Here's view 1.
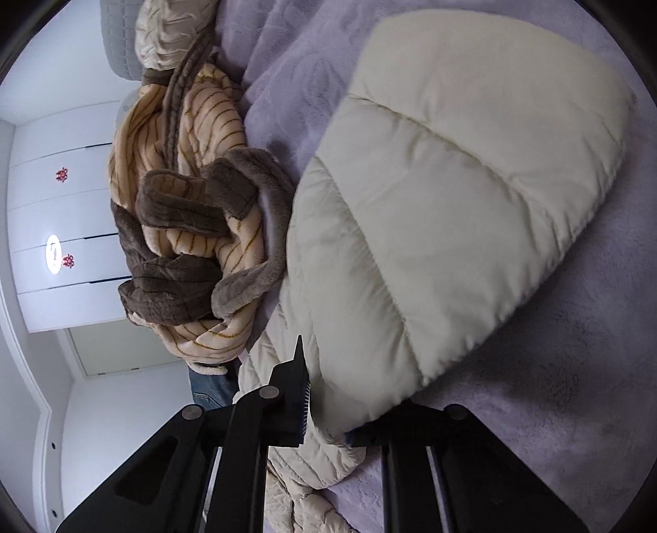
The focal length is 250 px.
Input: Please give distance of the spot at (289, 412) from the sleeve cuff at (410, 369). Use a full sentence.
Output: The actual distance between the spot at (289, 412) and the sleeve cuff at (410, 369) is close to 4.0 cm.
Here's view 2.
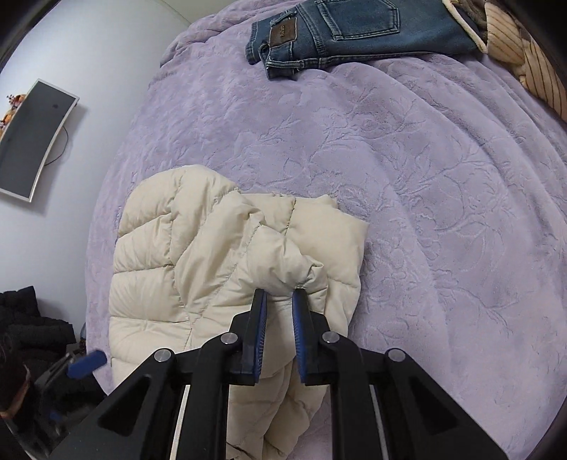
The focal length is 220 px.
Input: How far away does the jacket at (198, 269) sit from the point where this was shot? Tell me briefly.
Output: The depth of the jacket at (198, 269) is 12.4 cm.
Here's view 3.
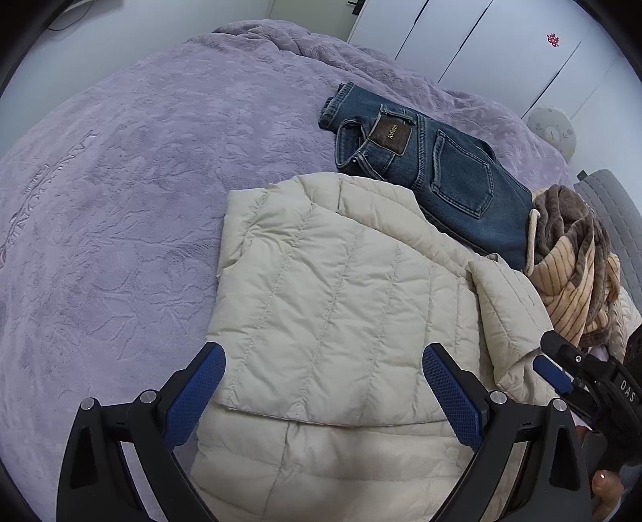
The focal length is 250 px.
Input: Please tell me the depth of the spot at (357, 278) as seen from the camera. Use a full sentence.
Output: The picture puts the spot at (357, 278) at a depth of 18.0 cm.
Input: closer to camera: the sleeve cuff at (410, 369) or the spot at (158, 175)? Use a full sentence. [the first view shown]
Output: Of the two, the sleeve cuff at (410, 369) and the spot at (158, 175), the one nearest the camera is the sleeve cuff at (410, 369).
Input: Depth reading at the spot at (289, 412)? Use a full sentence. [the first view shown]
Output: The spot at (289, 412) appears at a camera distance of 7.1 cm.
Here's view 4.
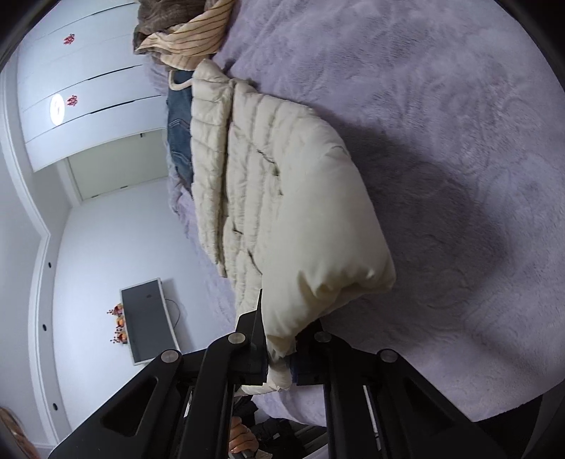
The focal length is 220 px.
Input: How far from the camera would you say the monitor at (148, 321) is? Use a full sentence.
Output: From the viewpoint of this photo, the monitor at (148, 321) is 144.2 cm away.
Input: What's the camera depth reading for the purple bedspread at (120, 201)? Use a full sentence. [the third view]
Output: The camera sees the purple bedspread at (120, 201) at a depth of 17.5 cm.
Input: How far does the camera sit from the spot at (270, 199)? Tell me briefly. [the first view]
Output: The spot at (270, 199) sits 17.3 cm from the camera.
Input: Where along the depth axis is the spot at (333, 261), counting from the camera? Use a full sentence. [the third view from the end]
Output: The spot at (333, 261) appears at a camera distance of 14.0 cm.
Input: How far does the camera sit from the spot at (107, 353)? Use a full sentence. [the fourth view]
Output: The distance between the lens and the spot at (107, 353) is 117.2 cm.
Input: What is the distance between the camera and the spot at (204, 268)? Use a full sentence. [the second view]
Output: Along the camera's viewing axis, the spot at (204, 268) is 12.3 cm out.
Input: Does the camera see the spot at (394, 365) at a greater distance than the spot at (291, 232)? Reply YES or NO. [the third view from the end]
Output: NO
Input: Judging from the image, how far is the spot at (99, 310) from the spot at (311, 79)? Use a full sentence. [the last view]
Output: The spot at (311, 79) lies at a distance from the spot at (99, 310) of about 216.2 cm.
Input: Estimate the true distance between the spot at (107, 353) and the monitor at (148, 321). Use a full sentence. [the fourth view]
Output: The spot at (107, 353) and the monitor at (148, 321) are 50.3 cm apart.
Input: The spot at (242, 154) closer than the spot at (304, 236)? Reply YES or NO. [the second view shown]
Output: NO
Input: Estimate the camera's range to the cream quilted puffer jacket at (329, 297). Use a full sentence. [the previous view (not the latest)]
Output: The camera is separated from the cream quilted puffer jacket at (329, 297) by 16.7 cm.
